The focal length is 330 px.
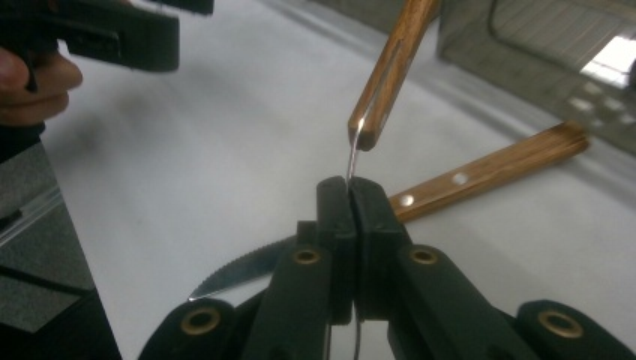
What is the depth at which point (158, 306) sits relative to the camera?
162 millimetres

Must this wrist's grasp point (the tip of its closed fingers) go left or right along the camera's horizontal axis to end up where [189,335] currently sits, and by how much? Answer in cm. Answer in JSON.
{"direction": "left", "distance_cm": 2.9}

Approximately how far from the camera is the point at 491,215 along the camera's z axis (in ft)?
0.503

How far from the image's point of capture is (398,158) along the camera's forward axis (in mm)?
179

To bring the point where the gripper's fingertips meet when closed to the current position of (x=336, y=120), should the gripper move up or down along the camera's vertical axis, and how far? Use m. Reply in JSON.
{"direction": "up", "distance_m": 0.043}

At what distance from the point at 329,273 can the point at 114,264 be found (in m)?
0.165

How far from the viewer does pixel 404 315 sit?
6.6cm

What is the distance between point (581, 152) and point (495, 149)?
3.9cm

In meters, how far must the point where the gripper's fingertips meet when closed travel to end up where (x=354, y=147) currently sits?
0.024

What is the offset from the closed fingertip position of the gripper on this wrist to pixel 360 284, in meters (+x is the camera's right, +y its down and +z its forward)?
(0.001, 0.018, -0.035)

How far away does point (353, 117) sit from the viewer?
5.02 inches

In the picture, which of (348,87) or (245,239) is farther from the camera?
(348,87)

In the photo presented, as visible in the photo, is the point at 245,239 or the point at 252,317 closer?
the point at 252,317

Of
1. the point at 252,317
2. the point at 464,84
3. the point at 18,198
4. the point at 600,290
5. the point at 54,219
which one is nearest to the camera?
the point at 252,317

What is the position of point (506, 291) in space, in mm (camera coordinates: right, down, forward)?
(79, 47, 136)

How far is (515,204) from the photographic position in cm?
15.4

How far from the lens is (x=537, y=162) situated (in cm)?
14.9

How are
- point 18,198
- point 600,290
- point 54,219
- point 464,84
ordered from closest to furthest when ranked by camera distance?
point 600,290 < point 464,84 < point 54,219 < point 18,198

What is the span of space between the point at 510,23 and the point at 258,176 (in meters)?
0.152

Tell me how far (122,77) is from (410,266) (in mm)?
289

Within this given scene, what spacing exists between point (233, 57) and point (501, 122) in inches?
7.61

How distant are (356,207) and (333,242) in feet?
0.052

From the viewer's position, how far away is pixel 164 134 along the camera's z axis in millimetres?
224

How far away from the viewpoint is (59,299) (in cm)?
91.6

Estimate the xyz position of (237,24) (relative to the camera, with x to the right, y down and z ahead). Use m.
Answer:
(-0.067, -0.131, 0.275)

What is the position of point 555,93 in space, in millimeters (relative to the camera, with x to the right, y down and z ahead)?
(118, -43, 160)

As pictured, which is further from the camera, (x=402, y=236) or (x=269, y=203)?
(x=269, y=203)
